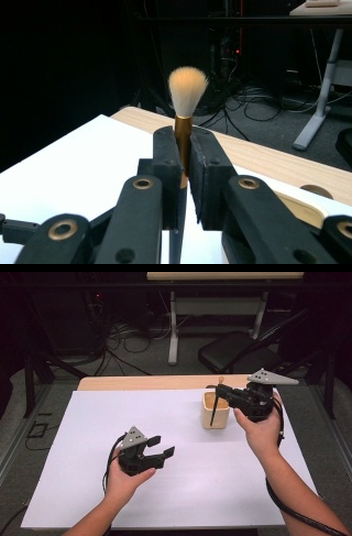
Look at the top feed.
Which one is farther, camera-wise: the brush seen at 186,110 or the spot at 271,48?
The spot at 271,48
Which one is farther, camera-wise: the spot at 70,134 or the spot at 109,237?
The spot at 70,134
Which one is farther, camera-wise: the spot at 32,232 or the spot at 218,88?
The spot at 218,88
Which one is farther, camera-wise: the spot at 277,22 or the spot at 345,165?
The spot at 345,165
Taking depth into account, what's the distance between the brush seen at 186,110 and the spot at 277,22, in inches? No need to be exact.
39 inches
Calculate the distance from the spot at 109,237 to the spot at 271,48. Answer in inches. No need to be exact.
79 inches
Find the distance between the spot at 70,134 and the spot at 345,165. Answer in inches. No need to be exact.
51 inches
